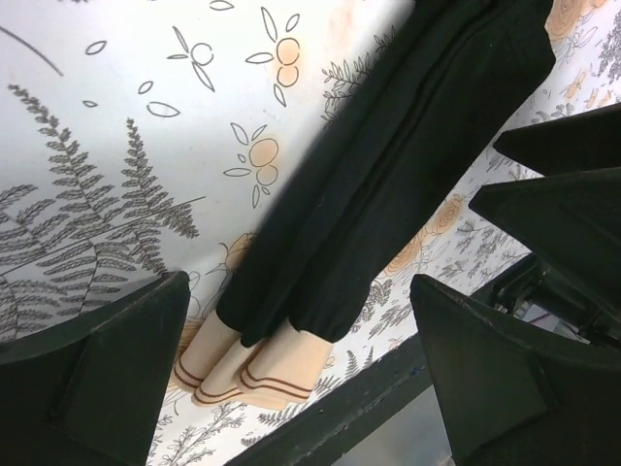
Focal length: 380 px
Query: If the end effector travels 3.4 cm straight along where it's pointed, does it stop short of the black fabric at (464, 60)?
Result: yep
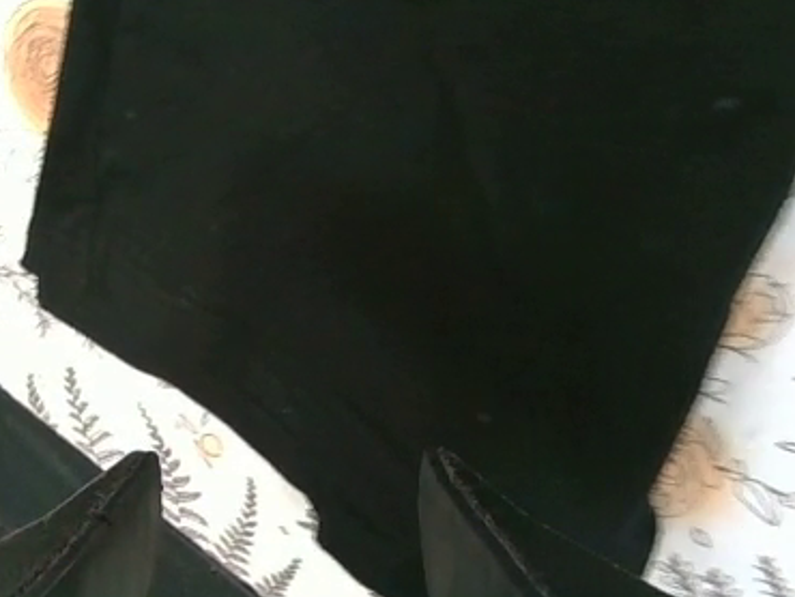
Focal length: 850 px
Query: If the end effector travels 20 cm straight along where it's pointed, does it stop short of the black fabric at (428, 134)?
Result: nope
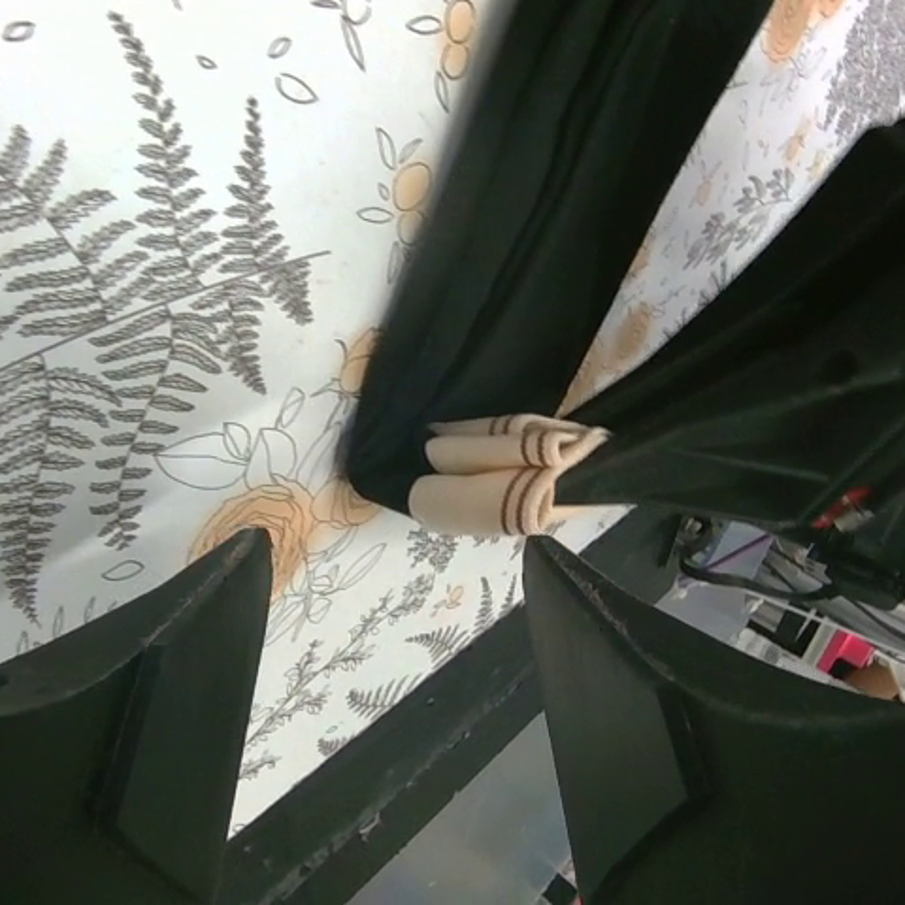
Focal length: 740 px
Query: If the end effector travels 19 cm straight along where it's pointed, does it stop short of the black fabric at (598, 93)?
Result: nope
